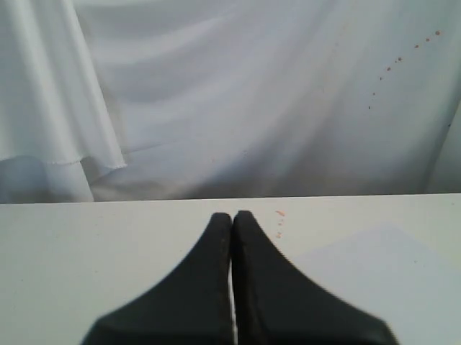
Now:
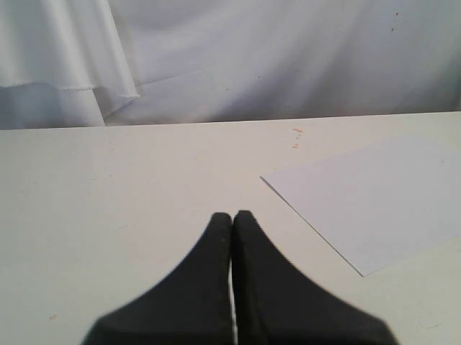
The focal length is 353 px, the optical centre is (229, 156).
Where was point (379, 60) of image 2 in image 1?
[357, 135]
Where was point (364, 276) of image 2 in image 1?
out of view
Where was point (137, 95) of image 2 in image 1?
[125, 164]
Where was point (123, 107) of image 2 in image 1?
[110, 173]
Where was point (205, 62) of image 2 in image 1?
[192, 135]
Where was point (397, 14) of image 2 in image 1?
[374, 95]
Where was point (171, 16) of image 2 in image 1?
[159, 95]
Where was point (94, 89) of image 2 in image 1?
[81, 160]
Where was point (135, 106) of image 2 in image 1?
[122, 173]
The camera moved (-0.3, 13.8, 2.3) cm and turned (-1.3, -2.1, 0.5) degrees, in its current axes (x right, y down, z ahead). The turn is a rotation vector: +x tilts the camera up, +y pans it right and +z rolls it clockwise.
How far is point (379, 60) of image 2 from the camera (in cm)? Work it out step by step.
Match in image 1: (357, 135)
Lens distortion: small
With the camera's turn undone = (357, 135) rotated by (1.3, 2.1, -0.5) degrees = (372, 125)
Disparity in y = 125 − 60 = 65 px
Pixels from centre = 125 − 156 = -31 px
Depth = (focal length × move down − pixels from centre × move ahead) / disparity = (353 × 13.8 − (-31) × 2.3) / 65 = (4871.4 − (-71.3)) / 65 = 4942.7 / 65 = 76.0 cm
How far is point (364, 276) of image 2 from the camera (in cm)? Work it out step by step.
Match in image 1: out of view, so can't triangulate
Depth by eye ≈ 33.8 cm
